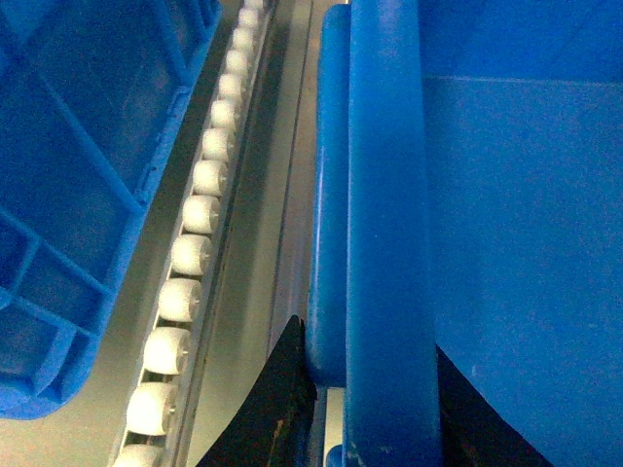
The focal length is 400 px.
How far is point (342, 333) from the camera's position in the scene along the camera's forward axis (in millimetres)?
80

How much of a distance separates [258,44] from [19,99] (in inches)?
10.99

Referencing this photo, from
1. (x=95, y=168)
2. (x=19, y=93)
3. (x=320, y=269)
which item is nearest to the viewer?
(x=320, y=269)

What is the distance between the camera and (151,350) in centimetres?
25.0

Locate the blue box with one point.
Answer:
(68, 195)

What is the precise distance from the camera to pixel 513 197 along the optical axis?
0.245 m

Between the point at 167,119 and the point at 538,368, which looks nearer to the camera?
the point at 538,368

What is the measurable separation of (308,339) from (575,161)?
0.254 meters

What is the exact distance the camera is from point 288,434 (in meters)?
0.067

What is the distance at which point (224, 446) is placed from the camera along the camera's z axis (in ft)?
0.204

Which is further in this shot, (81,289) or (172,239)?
(172,239)

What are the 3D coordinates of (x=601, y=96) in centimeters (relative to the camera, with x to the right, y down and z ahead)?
(19.5, -10.1, 27.2)

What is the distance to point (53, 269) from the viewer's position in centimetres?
19.9

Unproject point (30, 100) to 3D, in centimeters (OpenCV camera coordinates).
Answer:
(-14.2, -6.9, 19.0)

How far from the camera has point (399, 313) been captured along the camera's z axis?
0.217 ft

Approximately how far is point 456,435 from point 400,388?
1.1 centimetres

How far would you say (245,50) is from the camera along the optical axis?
1.306 feet

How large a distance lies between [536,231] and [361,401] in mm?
218

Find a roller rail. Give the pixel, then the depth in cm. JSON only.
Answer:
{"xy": [196, 234], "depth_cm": 29.3}
